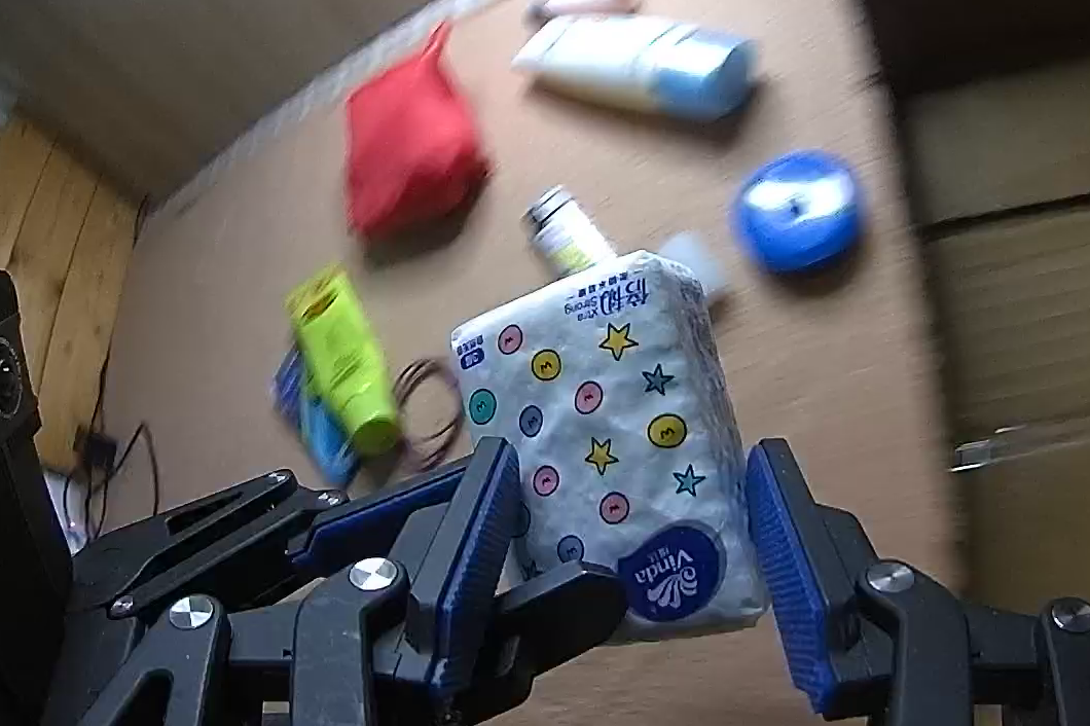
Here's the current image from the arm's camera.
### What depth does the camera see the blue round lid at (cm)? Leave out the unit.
23.1

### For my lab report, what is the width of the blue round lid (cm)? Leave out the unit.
5.0

